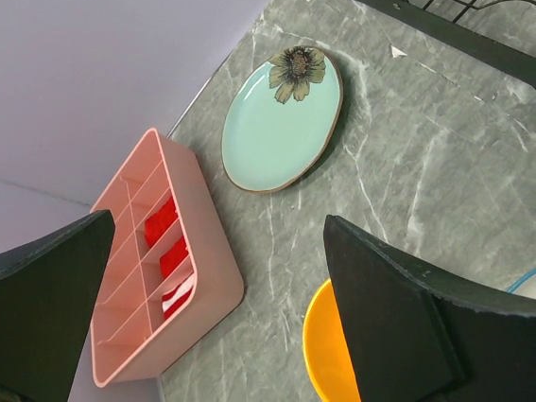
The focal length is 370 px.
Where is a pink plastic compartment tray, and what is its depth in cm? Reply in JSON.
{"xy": [133, 297], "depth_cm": 56.2}
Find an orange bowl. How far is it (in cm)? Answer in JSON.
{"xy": [329, 364], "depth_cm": 29.2}
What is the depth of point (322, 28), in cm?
48.5
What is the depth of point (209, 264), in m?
0.415
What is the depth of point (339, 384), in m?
0.280
